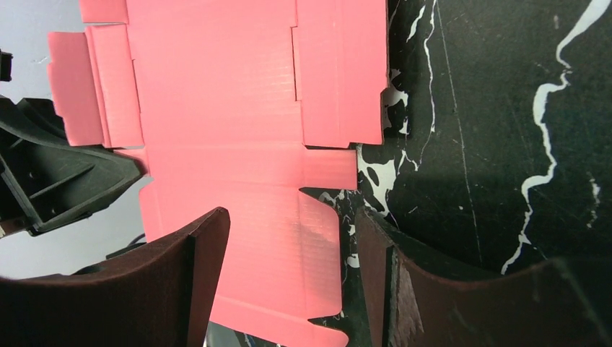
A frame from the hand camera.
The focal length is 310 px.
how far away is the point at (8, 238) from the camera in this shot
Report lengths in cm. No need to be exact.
61 cm
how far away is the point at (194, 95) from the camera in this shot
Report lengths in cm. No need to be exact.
19 cm
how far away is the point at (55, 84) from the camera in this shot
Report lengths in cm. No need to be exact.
20 cm
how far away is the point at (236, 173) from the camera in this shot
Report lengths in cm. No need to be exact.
19 cm
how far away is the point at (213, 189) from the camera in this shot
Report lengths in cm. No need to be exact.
20 cm
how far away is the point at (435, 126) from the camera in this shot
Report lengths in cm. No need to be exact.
11 cm
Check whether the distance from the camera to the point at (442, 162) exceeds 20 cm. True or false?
False
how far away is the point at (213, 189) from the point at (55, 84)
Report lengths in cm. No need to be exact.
12 cm
